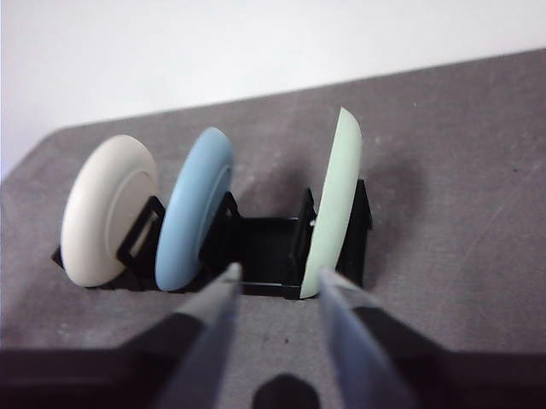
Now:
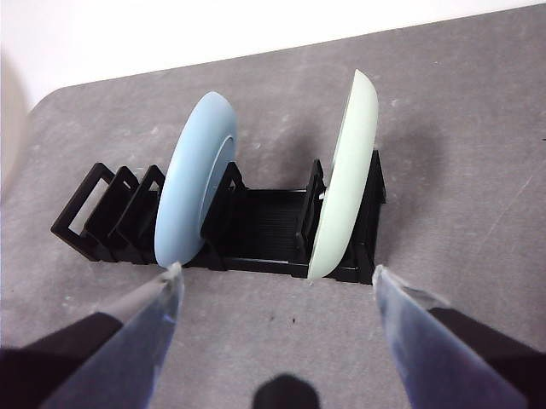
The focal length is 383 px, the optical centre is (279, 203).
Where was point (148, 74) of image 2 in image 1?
[147, 115]
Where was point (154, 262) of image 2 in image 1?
[153, 288]
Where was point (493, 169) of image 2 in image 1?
[469, 198]
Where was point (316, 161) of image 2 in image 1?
[307, 189]
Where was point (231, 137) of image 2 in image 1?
[229, 169]
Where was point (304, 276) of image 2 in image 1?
[297, 297]
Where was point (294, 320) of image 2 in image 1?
[287, 341]
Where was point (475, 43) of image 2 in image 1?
[449, 88]
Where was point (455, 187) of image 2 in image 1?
[435, 214]
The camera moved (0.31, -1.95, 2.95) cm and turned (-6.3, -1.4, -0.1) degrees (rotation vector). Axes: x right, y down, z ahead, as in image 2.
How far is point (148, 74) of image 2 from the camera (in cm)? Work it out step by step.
Match in image 1: (147, 115)
Lens distortion: small
Without the rotation = (147, 115) rotated by (6.3, 1.4, 0.1) degrees = (154, 70)
Shift in x = 154 − 148 = 6 px, too small to triangulate
Depth by eye ≈ 86.7 cm
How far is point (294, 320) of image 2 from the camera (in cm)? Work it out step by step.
Match in image 1: (287, 341)
Lens distortion: small
Without the rotation = (287, 341) rotated by (6.3, 1.4, 0.1) degrees = (296, 295)
Shift in y = 295 − 320 = -25 px
Pixels from centre = 295 − 203 = 92 px
Depth = (focal length × move down − pixels from centre × move ahead) ÷ shift = (383 × (-1.95) − 92 × 2.95) ÷ (-25) = (-746.85 − 271.4) ÷ (-25) = -1018.25 ÷ (-25) = 40.7 cm
